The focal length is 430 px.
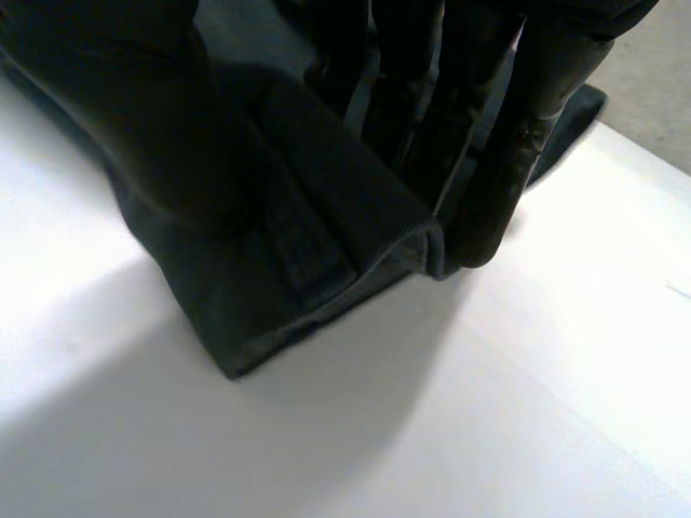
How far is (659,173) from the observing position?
474mm

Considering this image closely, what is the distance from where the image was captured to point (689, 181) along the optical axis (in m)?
0.503

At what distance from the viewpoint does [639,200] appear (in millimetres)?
363

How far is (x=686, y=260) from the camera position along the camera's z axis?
0.965ft

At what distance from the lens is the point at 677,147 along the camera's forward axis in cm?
53.6

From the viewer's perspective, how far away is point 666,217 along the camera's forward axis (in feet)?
1.165

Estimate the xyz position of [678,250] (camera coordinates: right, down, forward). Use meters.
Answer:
(0.242, -0.003, 0.303)

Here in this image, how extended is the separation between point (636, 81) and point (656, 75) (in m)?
0.021

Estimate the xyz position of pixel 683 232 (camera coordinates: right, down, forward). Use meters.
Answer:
(0.279, -0.019, 0.343)

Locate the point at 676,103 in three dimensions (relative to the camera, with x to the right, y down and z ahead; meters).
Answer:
(0.412, -0.188, 0.519)

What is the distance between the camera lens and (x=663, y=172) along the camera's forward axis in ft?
1.592

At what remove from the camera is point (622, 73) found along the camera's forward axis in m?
0.536

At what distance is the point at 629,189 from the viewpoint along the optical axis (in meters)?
0.376

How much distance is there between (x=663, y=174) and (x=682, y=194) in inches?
2.05
